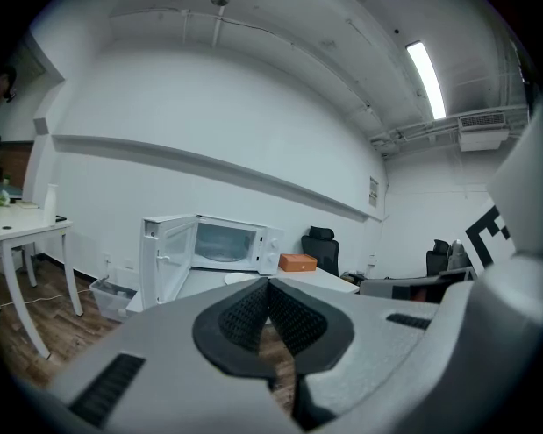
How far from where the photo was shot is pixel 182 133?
0.899 metres

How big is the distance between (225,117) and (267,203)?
98.2 cm

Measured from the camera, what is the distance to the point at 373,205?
2363mm

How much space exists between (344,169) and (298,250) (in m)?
1.402

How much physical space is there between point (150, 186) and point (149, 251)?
117.7 centimetres

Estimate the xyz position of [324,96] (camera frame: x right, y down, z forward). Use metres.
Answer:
(0.866, -1.952, 1.627)

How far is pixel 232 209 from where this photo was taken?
1.277m

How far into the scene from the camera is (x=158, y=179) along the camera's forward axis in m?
0.947

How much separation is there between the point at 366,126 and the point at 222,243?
123.88 inches

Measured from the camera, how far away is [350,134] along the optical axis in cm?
193.4

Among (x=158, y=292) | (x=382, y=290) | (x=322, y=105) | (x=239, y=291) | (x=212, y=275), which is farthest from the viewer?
(x=322, y=105)

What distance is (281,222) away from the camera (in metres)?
1.536

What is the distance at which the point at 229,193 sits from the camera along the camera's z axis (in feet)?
4.129

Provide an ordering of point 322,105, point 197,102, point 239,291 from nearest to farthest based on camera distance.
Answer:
point 239,291 → point 197,102 → point 322,105

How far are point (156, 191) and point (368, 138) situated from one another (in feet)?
12.118

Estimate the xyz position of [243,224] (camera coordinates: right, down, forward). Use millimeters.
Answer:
(-134, 38, 623)

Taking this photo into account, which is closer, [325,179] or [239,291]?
[239,291]

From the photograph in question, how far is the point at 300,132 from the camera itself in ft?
4.720

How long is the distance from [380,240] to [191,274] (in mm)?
3644

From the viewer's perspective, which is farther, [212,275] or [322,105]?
[322,105]

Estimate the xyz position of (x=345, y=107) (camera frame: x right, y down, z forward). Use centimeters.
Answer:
(127.7, -188.2, 171.7)

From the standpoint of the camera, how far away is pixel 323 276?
2.546 ft

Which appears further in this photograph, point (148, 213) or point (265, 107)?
point (265, 107)
